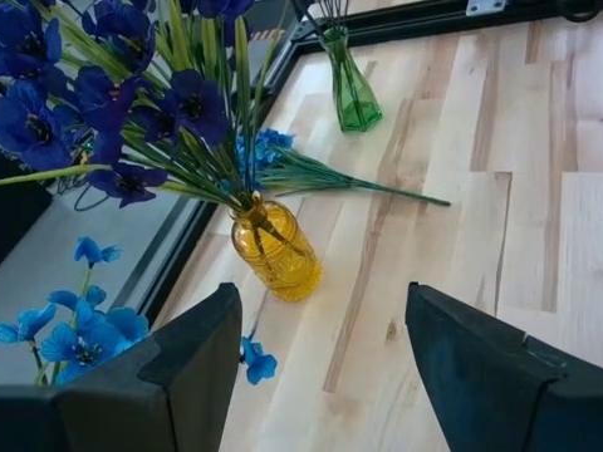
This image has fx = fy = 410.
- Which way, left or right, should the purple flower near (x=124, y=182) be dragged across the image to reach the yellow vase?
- Right.
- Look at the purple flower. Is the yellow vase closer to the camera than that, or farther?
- Farther.
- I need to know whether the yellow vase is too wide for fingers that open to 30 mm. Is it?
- Yep.
